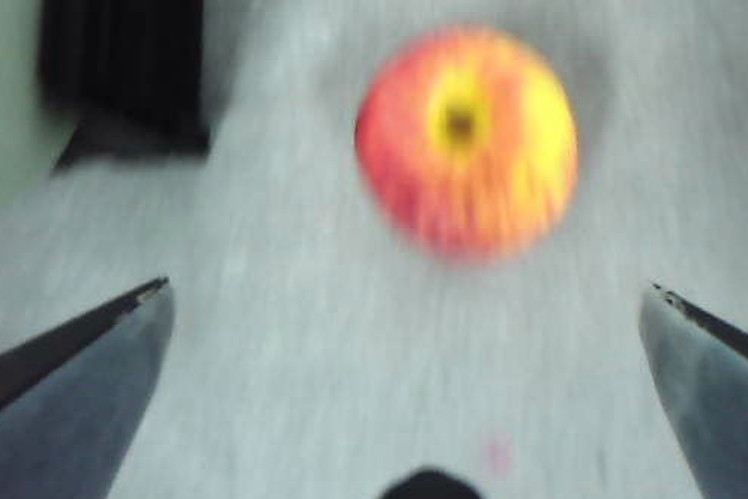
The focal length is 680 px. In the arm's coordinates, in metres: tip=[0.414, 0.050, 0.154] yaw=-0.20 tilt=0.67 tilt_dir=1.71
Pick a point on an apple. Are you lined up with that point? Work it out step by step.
Apple: pixel (464, 137)
Going straight down, the gripper lands at: (513, 339)
Gap right in the image ≈ -0.006 m
Gap up in the image ≈ 0.058 m
Image right, in the arm's axes = (cos(yaw), sin(yaw)) = (cos(-0.20), sin(-0.20)) = (0.980, -0.199)
Image up, in the arm's axes = (-sin(yaw), cos(yaw)) = (0.199, 0.980)
Move = gap right × image right + gap up × image up = -0.006 × (0.980, -0.199) + 0.058 × (0.199, 0.980) = (0.006, 0.058) m
Goal = tip + move = (0.414, 0.050) + (0.006, 0.058) = (0.420, 0.108) m
Length of the move = √(0.006² + 0.058²) = 0.058 m
Lined up (within 0.02 m)? 0.058 ≥ 0.02, so no
